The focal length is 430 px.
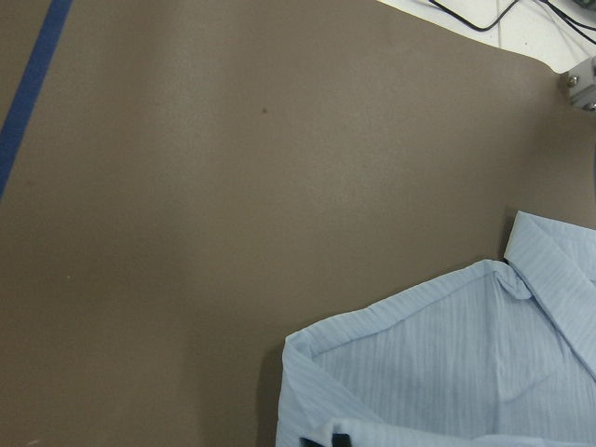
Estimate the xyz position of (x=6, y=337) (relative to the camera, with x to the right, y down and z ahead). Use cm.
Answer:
(-12.6, 4.8, 18.6)

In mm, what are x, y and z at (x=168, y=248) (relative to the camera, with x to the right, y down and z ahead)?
(-66, 11, 219)

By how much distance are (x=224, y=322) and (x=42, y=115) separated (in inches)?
5.42

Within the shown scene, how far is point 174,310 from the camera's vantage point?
0.696ft

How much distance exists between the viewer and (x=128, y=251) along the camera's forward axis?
8.35 inches

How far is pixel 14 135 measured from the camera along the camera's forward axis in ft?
0.684

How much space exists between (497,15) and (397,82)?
332 millimetres

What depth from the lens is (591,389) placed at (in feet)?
0.939

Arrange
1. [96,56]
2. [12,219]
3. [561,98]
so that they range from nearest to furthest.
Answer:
[12,219] → [96,56] → [561,98]

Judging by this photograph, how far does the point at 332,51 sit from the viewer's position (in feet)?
0.949

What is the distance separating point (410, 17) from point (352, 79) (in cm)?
8.2

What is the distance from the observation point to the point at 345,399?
212 millimetres

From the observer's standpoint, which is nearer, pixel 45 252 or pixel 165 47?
pixel 45 252

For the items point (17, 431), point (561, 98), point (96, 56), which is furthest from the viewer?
point (561, 98)

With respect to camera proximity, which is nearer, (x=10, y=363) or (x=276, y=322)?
(x=10, y=363)

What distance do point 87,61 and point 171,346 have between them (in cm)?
15.6

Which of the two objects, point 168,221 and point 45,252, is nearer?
point 45,252

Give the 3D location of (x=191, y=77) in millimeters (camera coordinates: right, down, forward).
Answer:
(-61, -85, 249)

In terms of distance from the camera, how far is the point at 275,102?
0.263 metres

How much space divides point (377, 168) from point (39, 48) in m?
0.200

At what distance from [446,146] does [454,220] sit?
0.175ft

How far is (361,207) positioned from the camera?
264 mm

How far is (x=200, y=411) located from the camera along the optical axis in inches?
8.02
